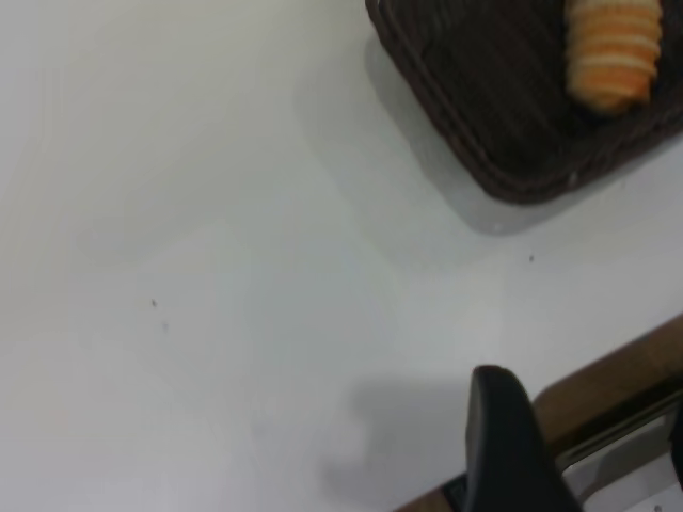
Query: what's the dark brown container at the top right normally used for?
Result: It's normally used for holding or serving food or other small items.
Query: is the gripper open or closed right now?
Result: It looks open, though only part of it is in frame.
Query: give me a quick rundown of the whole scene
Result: A mostly bare white surface fills the view, with a dark brown basket at the top right holding an orange, ridged, pastry-like item. A dark gripper finger pokes in at the bottom right, near the brown edge of the surface. There are a few small dark specks on the white surface.
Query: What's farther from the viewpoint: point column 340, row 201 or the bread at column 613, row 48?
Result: Point column 340, row 201
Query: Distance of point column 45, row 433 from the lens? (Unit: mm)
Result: 523 millimeters
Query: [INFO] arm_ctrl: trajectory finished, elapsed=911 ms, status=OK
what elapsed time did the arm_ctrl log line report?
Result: 911 ms
